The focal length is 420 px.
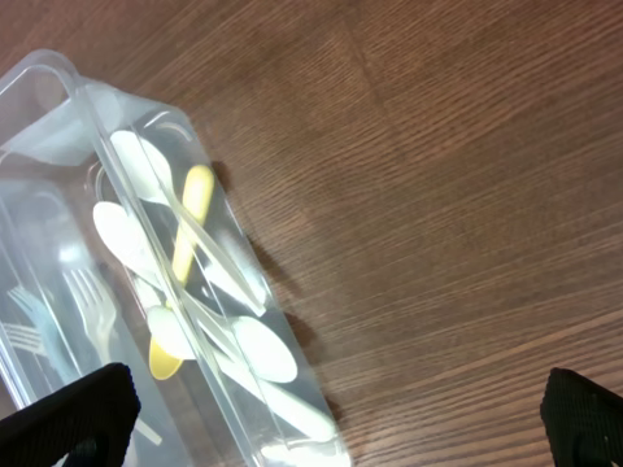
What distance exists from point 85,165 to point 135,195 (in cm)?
5.8

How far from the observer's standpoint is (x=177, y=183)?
29.6cm

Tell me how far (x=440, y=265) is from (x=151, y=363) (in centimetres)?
22.4

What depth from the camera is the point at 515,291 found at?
0.776 feet

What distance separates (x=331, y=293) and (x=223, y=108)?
5.74 inches

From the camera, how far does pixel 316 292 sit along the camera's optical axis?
284 millimetres

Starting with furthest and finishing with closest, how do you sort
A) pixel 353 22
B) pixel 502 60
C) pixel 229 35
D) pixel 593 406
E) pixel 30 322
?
1. pixel 30 322
2. pixel 229 35
3. pixel 353 22
4. pixel 502 60
5. pixel 593 406

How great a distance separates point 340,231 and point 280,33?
13.3 centimetres

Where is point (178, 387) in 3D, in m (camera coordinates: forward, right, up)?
(0.339, -0.104, -0.121)

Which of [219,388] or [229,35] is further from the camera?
[219,388]

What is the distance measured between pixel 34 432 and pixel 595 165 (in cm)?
25.2

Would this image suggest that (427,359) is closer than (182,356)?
Yes

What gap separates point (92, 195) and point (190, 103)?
0.114m

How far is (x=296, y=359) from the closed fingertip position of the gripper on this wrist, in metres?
0.209

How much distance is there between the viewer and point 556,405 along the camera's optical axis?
87 millimetres

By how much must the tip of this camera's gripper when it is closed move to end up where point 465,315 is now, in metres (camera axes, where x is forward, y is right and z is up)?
(0.154, 0.087, -0.015)

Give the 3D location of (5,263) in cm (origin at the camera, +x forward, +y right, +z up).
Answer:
(39.1, -27.2, -2.7)

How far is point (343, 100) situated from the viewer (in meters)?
0.260

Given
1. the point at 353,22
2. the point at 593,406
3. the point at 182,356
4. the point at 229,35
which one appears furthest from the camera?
the point at 182,356

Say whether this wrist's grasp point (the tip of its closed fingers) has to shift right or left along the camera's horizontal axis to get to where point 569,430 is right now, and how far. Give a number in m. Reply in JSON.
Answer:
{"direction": "right", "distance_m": 0.046}

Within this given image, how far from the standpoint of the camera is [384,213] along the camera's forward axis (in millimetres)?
259

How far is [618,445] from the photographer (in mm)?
67

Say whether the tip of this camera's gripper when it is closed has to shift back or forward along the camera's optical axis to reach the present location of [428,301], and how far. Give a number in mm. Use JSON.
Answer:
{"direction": "forward", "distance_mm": 162}

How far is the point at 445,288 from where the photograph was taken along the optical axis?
25.1 centimetres

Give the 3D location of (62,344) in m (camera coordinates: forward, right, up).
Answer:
(0.379, -0.216, -0.097)

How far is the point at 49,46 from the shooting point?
341 mm

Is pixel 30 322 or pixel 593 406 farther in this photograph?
pixel 30 322
